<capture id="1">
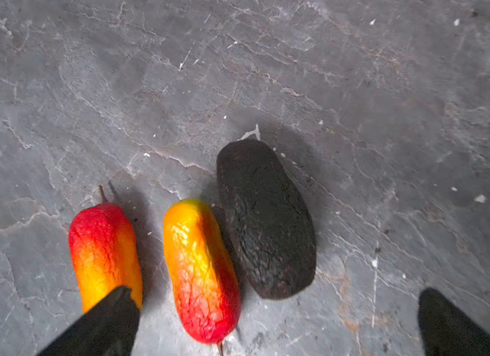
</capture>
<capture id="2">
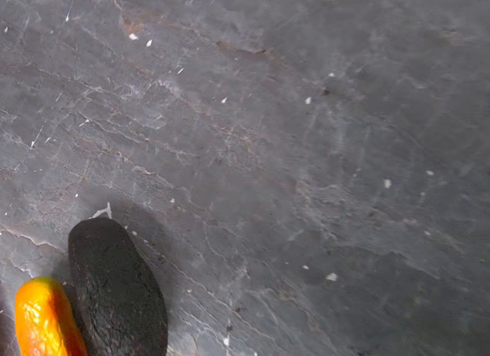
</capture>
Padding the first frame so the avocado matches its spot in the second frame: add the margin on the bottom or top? Top
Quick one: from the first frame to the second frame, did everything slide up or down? Down
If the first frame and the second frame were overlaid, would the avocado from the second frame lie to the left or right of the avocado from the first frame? Left
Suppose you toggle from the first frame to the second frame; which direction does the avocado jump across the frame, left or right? Left
